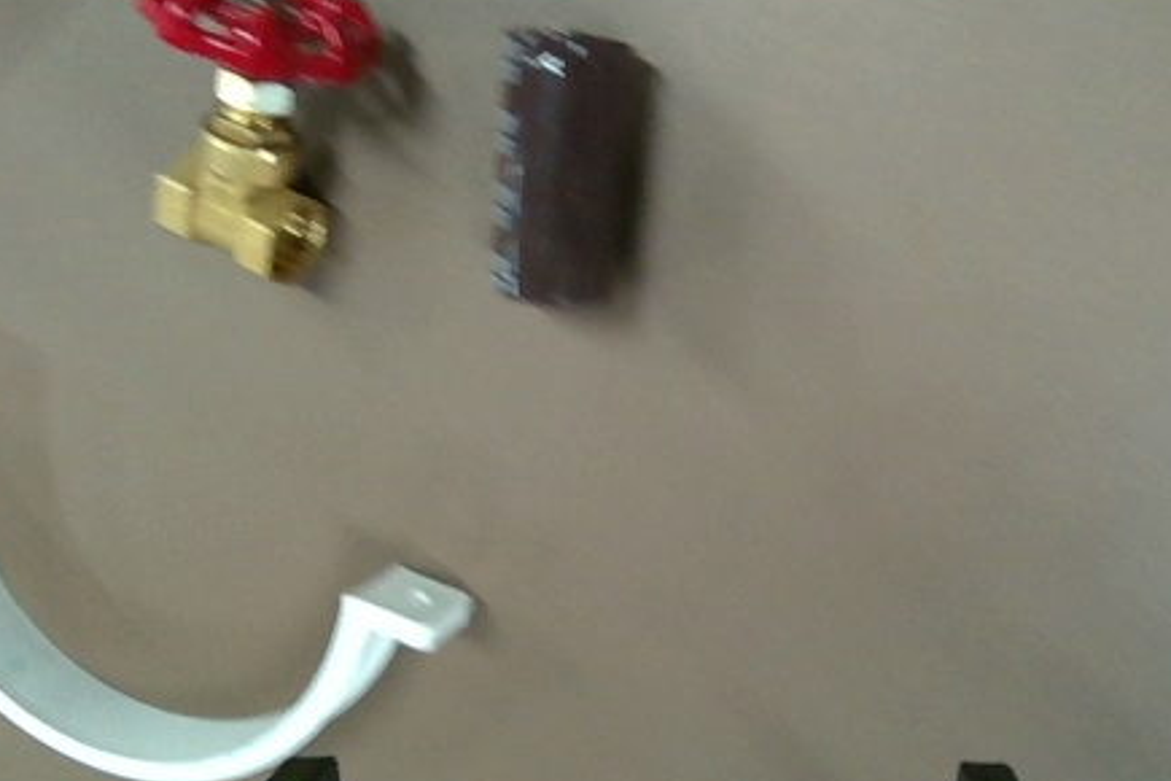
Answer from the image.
If I drag the red-handled brass valve straight away from the brown component, which way does it move in the image, right or left?
left
So that the arms' paths don't cross, which object should the right-hand arm in the image handle, the red-handled brass valve or the white clamp?
the red-handled brass valve
Suppose a detector swapped the horizontal pixel positions of the white clamp and the brown component, with x growing rightward. Would the x-value it gives the brown component be too large or too small?
too small
In top-left-origin pixel coordinates, is the y of the brown component minus the y of the white clamp positive or negative?
negative
